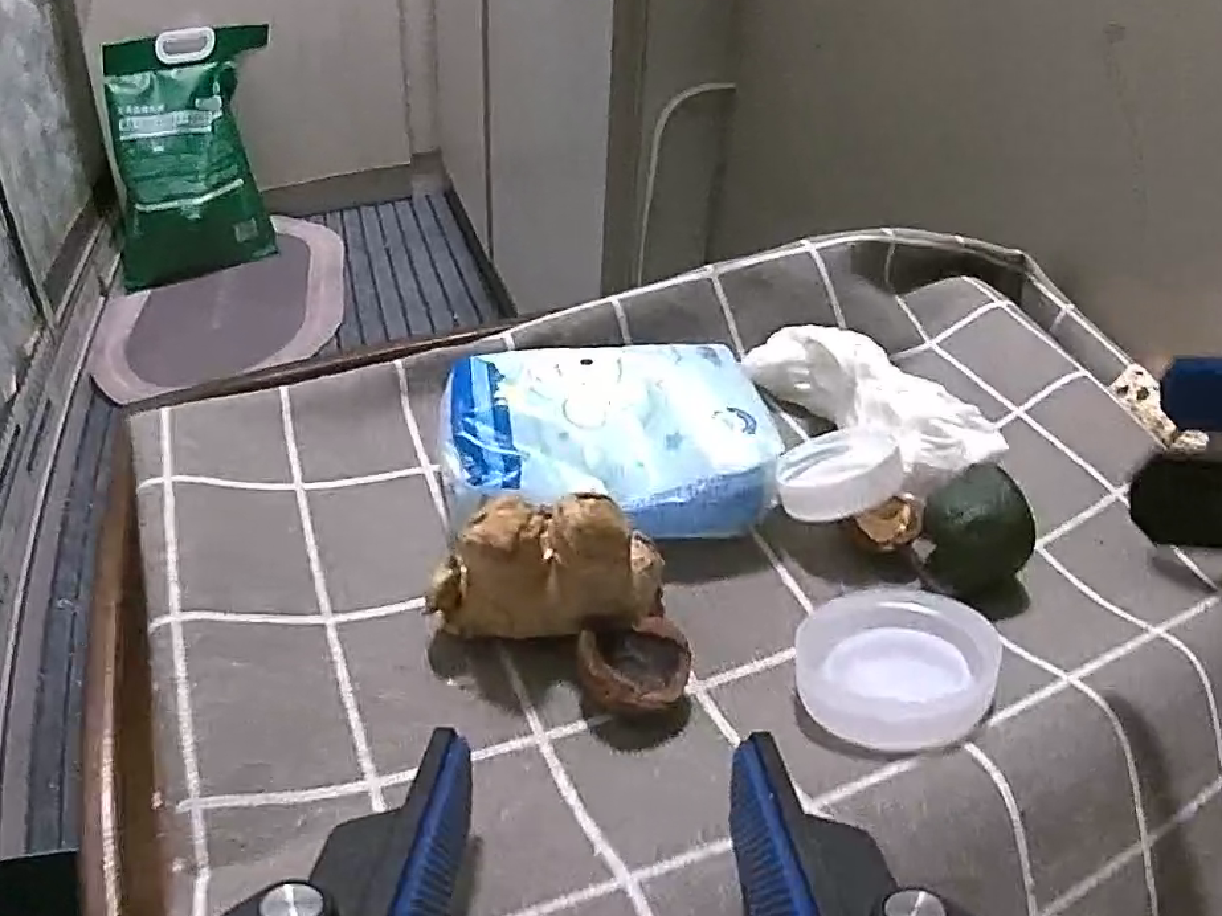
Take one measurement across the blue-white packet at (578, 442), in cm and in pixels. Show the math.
Actual span ≈ 7.7 cm
Edge pixels: (440, 442), (781, 442)
Span in the image = 781 - 440 = 341 px
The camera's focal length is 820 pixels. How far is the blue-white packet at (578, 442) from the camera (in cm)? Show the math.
Depth = focal length × actual span / span in the image = 820 × 7.7 / 341 = 18.5 cm
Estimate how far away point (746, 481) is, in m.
0.178
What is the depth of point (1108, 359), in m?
0.238
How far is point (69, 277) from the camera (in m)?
0.956
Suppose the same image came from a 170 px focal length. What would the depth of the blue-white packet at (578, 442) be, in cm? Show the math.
Depth = focal length × actual span / span in the image = 170 × 7.7 / 341 = 3.8 cm
